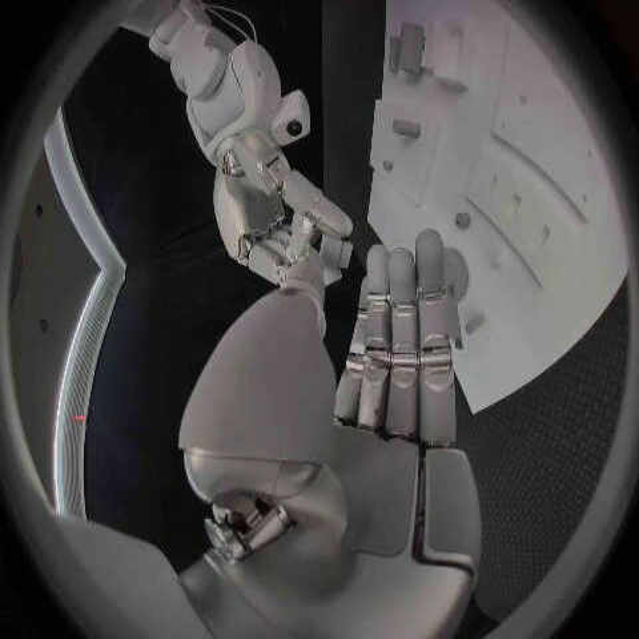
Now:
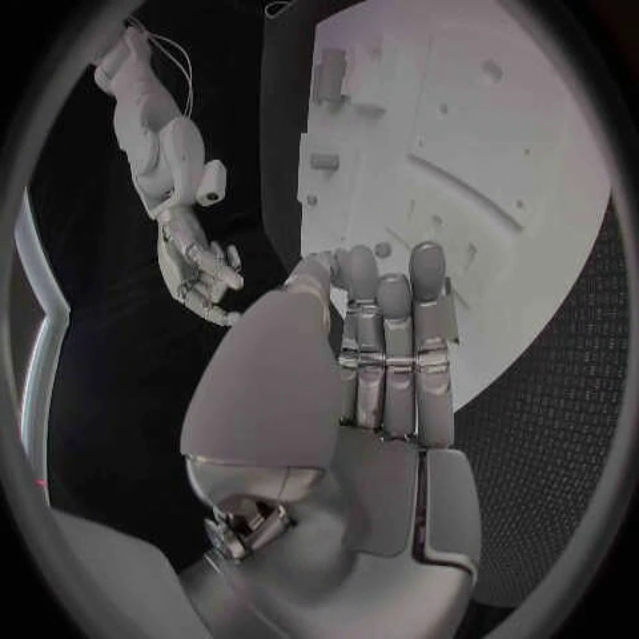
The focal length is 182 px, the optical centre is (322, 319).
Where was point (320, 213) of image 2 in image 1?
[395, 179]
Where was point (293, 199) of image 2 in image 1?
[365, 163]
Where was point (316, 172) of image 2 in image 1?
[393, 138]
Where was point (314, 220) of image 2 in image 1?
[388, 186]
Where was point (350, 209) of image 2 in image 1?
[430, 178]
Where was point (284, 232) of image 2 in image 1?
[350, 197]
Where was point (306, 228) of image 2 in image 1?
[378, 194]
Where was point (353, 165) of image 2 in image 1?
[434, 136]
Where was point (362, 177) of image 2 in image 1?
[443, 148]
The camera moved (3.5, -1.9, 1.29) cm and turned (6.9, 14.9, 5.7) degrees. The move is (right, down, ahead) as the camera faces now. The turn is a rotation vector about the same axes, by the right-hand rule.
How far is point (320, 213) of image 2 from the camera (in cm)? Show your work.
In image 1: (395, 179)
Lens distortion: too large to triangulate
Estimated depth ≈ 27.1 cm
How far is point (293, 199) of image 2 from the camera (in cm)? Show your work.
In image 1: (365, 163)
Lens distortion: too large to triangulate
Estimated depth ≈ 37.0 cm
